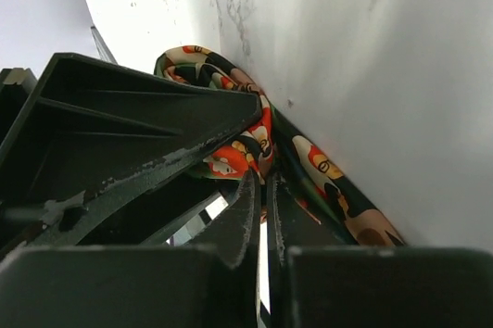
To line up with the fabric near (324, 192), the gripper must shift right.
